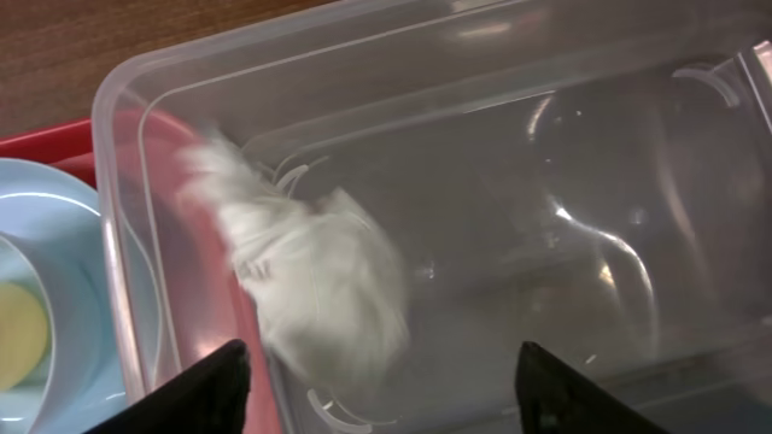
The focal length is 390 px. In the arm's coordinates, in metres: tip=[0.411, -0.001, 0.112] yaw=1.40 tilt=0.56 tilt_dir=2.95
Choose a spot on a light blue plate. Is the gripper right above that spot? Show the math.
Light blue plate: at (50, 204)
Spot straight below the gripper: (380, 311)
Error right in the picture: about -0.179 m
Error up in the picture: about 0.054 m
Picture right, in the arm's axes = (cos(yaw), sin(yaw)) = (cos(1.40), sin(1.40)) = (0.170, 0.985)
Picture up, in the arm's axes = (-sin(yaw), cos(yaw)) = (-0.985, 0.170)
Move = error right * picture right + error up * picture up = -0.179 * (0.170, 0.985) + 0.054 * (-0.985, 0.170) = (-0.084, -0.167) m
Target = tip + move = (0.411, -0.001) + (-0.084, -0.167) = (0.327, -0.168) m
Distance to move = sqrt((-0.084)^2 + (-0.167)^2) = 0.187 m
Lined up (within 0.02 m)? 0.187 >= 0.02, so no
